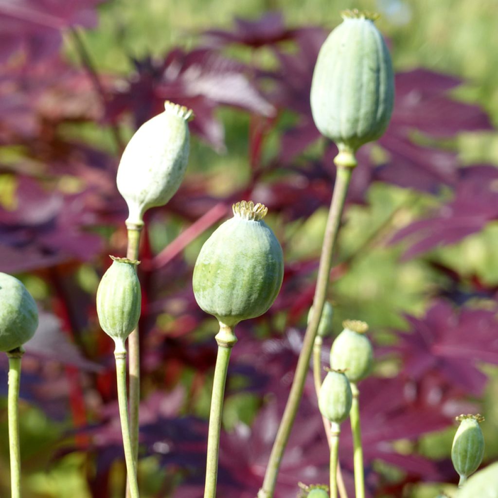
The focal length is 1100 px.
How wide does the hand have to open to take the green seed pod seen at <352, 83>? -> roughly 0.034 m
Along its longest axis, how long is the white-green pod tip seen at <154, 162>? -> roughly 0.055 m
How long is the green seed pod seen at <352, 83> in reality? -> roughly 0.059 m
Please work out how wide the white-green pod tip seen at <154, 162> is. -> roughly 0.027 m
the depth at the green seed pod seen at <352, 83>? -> roughly 0.460 m
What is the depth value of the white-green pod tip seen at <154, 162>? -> roughly 0.471 m
